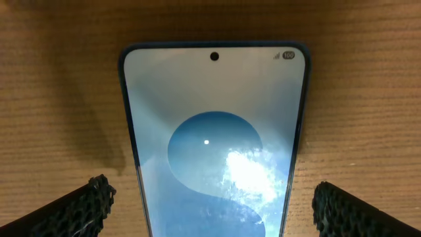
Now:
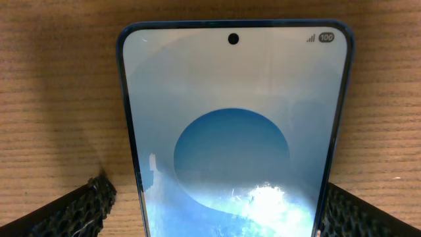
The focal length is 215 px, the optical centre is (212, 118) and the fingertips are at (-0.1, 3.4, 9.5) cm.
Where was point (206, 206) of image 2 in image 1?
[196, 191]
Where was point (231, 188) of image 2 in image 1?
[216, 176]
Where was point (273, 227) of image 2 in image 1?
[252, 206]
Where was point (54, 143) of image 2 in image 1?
[64, 141]
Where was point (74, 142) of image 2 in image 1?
[82, 141]
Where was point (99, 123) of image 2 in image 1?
[103, 124]
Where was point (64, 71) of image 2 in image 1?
[73, 81]
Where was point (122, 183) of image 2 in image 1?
[124, 174]
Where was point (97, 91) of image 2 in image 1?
[102, 97]
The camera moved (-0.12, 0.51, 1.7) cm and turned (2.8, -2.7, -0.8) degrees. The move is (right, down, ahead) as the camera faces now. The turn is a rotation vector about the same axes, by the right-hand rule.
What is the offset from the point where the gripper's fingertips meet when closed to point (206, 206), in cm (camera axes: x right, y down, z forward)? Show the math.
Match in image 1: (196, 191)
Lens distortion: small
Without the rotation = (196, 191) rotated by (-2.8, 2.7, 0.8) degrees = (205, 203)
Parallax in y = 203 - 206 = -3 px, too small to triangulate
Depth by eye: about 8.8 cm
Right of the camera = (x - centre x) * depth / focal length = (206 - 212) * 8.8 / 215 = -0.2 cm
Down from the camera = (y - centre y) * depth / focal length = (206 - 118) * 8.8 / 215 = 3.6 cm
Offset = (right, down, depth) - fingertips = (-0.2, 3.6, 8.8) - (-0.1, 3.4, 9.5) = (-0.1, 0.2, -0.7) cm
Between the fingers? yes
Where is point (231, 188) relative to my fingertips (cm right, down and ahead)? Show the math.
Match in image 1: (216, 176)
Lens distortion: small
Without the rotation = (216, 176) rotated by (-2.8, 2.7, 0.8) degrees = (225, 188)
Parallax in x = 225 - 231 = -6 px, too small to triangulate
Depth by eye: about 8.4 cm
Right of the camera = (x - centre x) * depth / focal length = (231 - 212) * 8.4 / 215 = 0.7 cm
Down from the camera = (y - centre y) * depth / focal length = (188 - 118) * 8.4 / 215 = 2.7 cm
Offset = (right, down, depth) - fingertips = (0.7, 2.7, 8.4) - (-0.1, 3.4, 9.5) = (0.8, -0.7, -1.1) cm
Between the fingers? maybe
